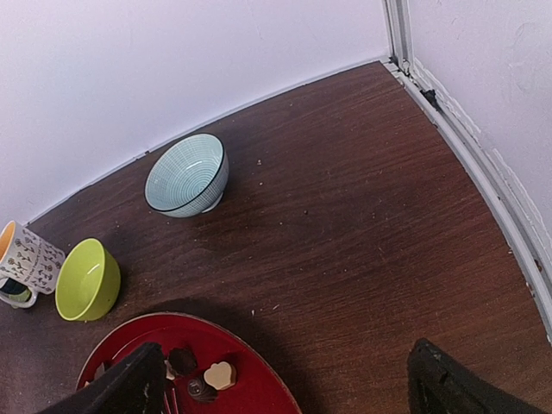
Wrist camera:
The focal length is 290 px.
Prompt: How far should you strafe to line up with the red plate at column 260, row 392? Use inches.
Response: Looks like 0.8 in to the left.

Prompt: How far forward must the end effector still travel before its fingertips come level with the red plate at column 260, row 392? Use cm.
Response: 7.0 cm forward.

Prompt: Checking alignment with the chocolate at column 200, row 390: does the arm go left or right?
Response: That's left.

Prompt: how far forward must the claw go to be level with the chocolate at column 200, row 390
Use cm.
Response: 7.1 cm or so.

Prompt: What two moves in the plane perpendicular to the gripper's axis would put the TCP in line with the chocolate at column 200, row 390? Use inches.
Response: It's 2.9 in to the left and 5.9 in down.

